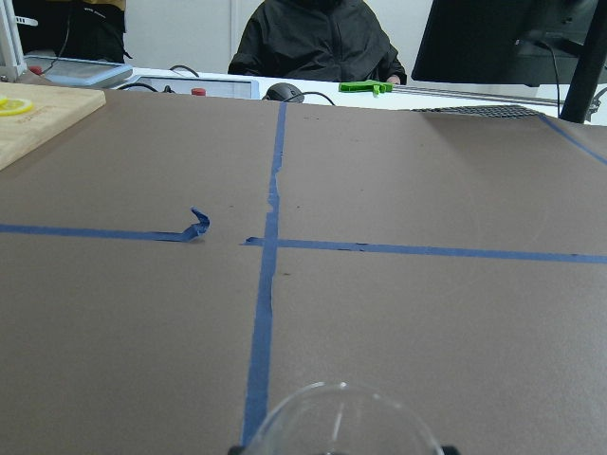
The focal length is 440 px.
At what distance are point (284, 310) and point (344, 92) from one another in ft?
3.423

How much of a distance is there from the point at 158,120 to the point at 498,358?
1.504 ft

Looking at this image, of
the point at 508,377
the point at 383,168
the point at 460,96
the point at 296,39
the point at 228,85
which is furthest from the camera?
the point at 296,39

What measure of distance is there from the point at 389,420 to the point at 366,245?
0.148 m

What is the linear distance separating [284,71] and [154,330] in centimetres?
139.0

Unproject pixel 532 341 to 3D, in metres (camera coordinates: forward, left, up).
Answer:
(0.249, -0.129, -0.066)

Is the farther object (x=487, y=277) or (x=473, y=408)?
(x=487, y=277)

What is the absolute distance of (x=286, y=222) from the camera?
345 mm

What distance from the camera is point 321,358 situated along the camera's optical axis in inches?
8.84

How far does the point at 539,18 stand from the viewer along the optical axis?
71.8 cm

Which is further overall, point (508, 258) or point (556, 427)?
point (508, 258)

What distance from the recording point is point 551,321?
0.265 metres

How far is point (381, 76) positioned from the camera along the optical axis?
1.650 metres

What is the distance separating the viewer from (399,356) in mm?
230

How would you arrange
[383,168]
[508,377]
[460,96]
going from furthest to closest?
[460,96] > [383,168] > [508,377]

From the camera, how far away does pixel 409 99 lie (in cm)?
119.7

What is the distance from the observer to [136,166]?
41.3 centimetres

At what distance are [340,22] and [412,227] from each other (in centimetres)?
135.3

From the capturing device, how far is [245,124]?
55.4 cm

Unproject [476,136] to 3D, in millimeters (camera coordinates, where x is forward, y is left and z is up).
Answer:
(592, -232, 122)

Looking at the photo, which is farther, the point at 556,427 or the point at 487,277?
the point at 487,277

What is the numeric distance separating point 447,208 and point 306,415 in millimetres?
255

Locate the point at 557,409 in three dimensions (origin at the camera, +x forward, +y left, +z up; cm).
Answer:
(20.9, -12.1, -8.8)
